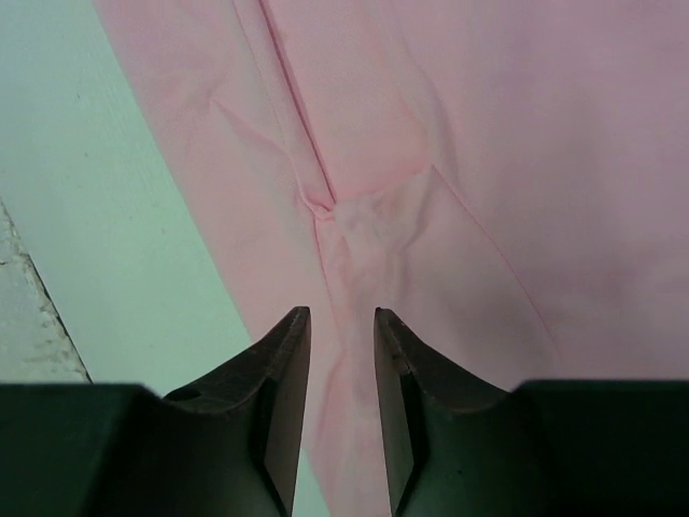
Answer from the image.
How much do the fingers need to go left or right to get in line with the pink cloth @ (518, 140)? Reply in plain English. The left-right offset of the pink cloth @ (518, 140) with respect to the end effector is 7 centimetres right.
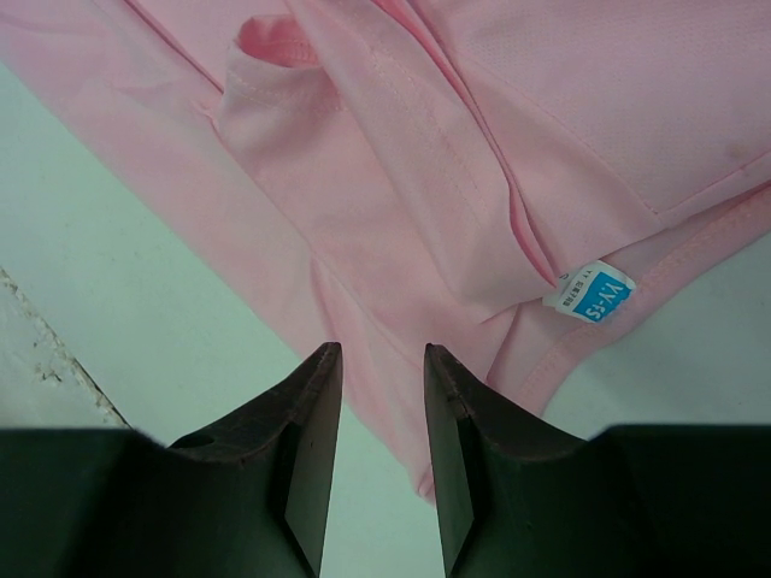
How much do the fingers need to go left or right to get in line with the neck label @ (589, 293)? Reply in plain English. The left-right offset of the neck label @ (589, 293) with respect to the end effector is 8 centimetres right.
